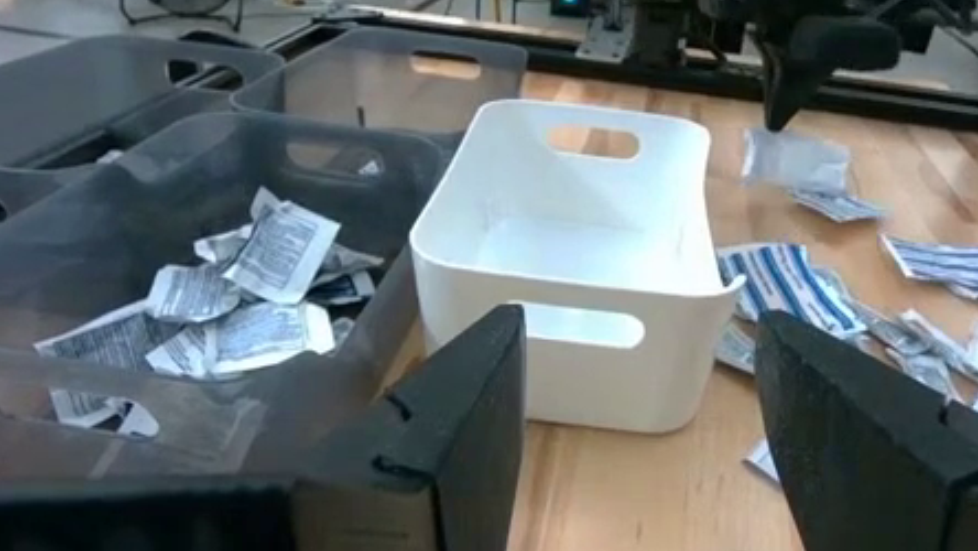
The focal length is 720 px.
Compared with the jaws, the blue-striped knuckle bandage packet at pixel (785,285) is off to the right.
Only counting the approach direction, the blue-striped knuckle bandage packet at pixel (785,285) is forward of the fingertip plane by 27.7 centimetres.
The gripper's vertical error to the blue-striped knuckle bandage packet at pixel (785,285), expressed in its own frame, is 12.4 centimetres down.
